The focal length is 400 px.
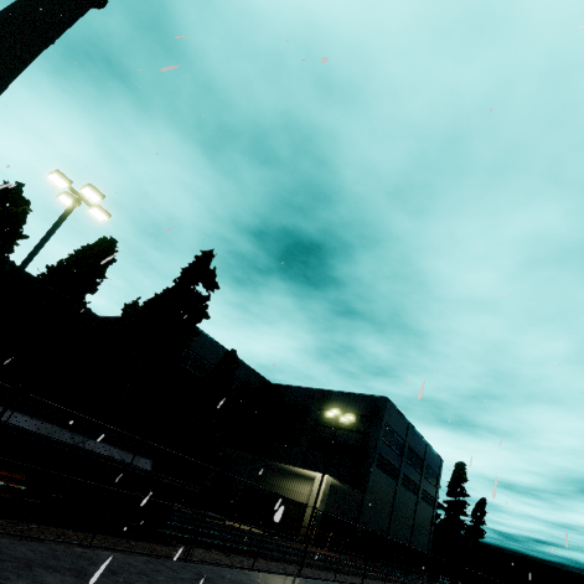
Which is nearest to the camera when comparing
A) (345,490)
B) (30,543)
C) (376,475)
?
(30,543)

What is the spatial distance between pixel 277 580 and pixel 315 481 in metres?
23.0

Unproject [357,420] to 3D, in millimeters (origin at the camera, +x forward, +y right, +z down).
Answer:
(41774, 7398, 14449)

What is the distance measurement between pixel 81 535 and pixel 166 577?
2.57 meters

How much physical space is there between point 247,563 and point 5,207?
107 ft

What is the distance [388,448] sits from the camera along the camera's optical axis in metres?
41.6

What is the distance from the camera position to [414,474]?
47.7m

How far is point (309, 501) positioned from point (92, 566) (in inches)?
1103

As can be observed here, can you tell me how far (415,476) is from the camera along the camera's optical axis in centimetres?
4800

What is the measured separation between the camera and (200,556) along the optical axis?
1050cm

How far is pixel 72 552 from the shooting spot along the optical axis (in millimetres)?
6819

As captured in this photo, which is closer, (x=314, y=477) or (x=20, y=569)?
(x=20, y=569)

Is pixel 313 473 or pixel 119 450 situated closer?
pixel 119 450

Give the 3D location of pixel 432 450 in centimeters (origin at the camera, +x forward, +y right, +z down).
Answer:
(5338, 2016, 2312)

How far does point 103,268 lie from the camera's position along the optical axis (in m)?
31.1

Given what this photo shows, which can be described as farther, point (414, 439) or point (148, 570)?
point (414, 439)

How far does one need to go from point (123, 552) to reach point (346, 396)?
37307 mm

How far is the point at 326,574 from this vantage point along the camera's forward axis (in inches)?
592

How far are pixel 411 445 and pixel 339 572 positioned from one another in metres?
33.6

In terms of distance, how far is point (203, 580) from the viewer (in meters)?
7.67

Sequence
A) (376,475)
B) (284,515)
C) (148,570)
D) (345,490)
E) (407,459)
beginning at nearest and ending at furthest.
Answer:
1. (148,570)
2. (284,515)
3. (345,490)
4. (376,475)
5. (407,459)

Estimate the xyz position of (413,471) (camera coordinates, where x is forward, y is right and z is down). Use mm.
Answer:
(47352, 15510, 23092)

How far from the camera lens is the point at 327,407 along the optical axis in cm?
4462
